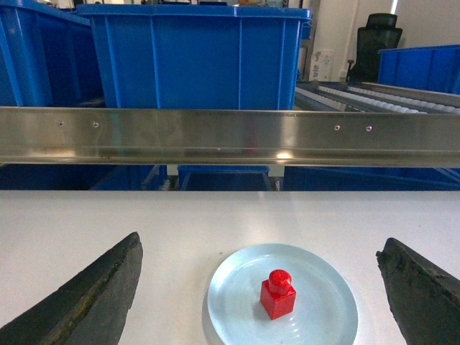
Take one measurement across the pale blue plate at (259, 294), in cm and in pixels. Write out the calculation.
Physical span ≈ 18.1 cm
Opposite edges: (208, 294), (351, 294)
Span in pixels = 351 - 208 = 143 px
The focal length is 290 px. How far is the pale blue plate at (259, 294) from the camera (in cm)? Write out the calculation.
Distance from the camera = focal length · physical span / span in pixels = 290 · 18.1 / 143 = 36.7 cm
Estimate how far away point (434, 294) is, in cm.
7.5
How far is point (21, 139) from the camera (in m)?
0.483
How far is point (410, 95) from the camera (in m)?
0.958
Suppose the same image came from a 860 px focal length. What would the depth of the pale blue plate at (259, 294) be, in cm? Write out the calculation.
Distance from the camera = focal length · physical span / span in pixels = 860 · 18.1 / 143 = 108.9 cm
